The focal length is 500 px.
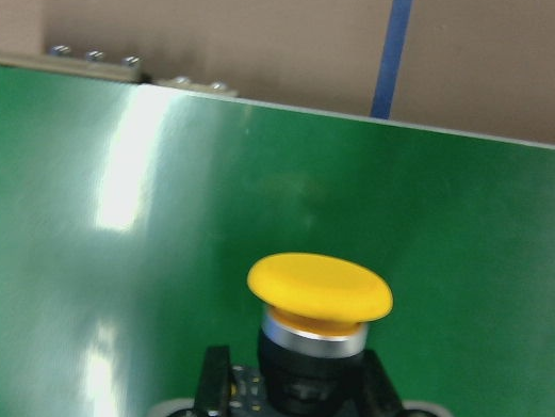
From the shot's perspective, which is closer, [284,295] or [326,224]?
[284,295]

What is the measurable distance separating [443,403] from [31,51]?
0.253 metres

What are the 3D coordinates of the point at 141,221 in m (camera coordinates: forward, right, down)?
(0.197, -0.054, 0.005)

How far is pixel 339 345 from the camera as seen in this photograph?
0.442 ft

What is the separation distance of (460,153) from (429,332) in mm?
74

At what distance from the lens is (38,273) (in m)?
0.199

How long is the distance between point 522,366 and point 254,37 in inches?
7.58

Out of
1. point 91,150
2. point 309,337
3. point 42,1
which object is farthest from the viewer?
point 42,1

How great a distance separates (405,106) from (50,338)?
0.198 metres

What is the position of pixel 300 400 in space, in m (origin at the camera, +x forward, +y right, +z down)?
(0.132, 0.006, 0.050)

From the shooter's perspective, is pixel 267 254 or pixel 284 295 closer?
pixel 284 295

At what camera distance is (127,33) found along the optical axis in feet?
0.803

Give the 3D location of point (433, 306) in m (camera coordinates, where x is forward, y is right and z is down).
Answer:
(0.205, 0.063, 0.040)

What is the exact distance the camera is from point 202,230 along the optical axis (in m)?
0.199

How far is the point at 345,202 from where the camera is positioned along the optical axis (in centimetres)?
19.9

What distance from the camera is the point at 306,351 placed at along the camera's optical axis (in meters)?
0.133

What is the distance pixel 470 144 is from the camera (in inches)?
7.69

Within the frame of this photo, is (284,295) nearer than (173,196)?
Yes

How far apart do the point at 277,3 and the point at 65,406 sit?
0.685 feet

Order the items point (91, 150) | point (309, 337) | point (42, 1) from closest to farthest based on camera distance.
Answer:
point (309, 337)
point (91, 150)
point (42, 1)

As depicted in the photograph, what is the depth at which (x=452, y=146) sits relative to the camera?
0.641 ft

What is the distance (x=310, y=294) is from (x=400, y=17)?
0.172m

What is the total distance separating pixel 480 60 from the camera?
0.254 metres
